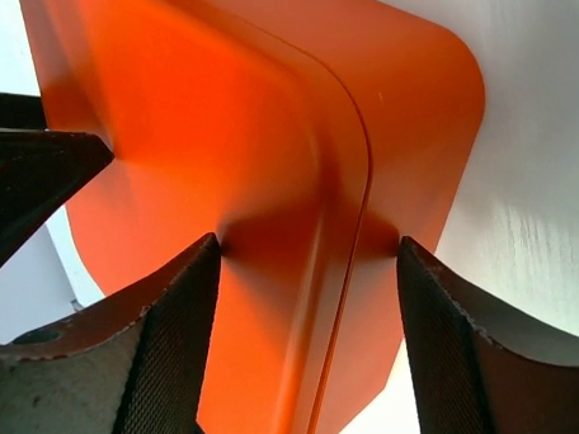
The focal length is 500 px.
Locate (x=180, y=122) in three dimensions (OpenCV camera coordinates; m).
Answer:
(-0.030, -0.026, 0.139)

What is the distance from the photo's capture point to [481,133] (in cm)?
14.1

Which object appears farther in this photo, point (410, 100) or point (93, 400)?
point (410, 100)

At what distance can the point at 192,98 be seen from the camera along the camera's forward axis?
13.0cm

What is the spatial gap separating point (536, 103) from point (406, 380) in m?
0.137

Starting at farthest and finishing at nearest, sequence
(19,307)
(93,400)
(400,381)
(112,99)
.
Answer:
1. (19,307)
2. (400,381)
3. (112,99)
4. (93,400)

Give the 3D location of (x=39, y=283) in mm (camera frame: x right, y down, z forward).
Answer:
(-341, 91, 703)

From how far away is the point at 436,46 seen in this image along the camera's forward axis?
127 millimetres

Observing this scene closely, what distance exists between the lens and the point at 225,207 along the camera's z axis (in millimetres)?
136

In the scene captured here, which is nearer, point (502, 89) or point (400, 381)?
point (502, 89)

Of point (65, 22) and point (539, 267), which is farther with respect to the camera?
point (65, 22)

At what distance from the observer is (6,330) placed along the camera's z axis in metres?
0.687

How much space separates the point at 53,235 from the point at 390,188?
0.632 m

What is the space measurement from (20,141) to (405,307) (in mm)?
135

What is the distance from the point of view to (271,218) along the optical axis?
0.121 metres

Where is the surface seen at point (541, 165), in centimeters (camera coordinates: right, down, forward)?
(6.9, -1.4, 13.2)

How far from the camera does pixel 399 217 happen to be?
13.0cm

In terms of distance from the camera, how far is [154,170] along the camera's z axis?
164 mm

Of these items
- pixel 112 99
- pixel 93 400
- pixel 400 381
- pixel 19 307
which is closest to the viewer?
pixel 93 400

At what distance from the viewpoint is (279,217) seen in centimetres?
11.8

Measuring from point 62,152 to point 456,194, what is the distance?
0.136 m

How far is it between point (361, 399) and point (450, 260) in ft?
0.211

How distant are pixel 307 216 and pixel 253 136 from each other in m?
0.023
